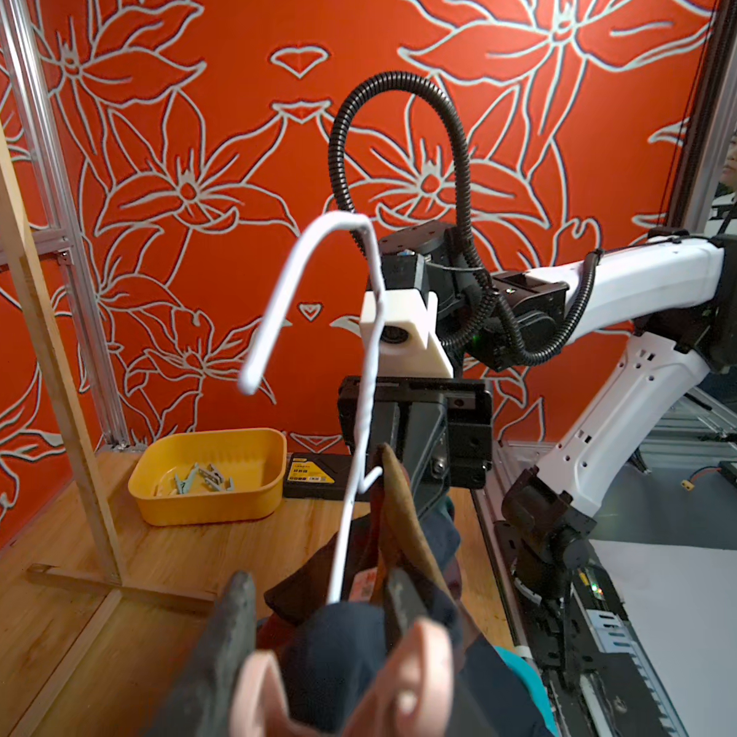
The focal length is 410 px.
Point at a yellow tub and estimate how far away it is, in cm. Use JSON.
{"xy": [248, 454], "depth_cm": 77.2}
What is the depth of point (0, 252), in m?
0.62
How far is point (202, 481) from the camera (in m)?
0.73
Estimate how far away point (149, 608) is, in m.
0.53
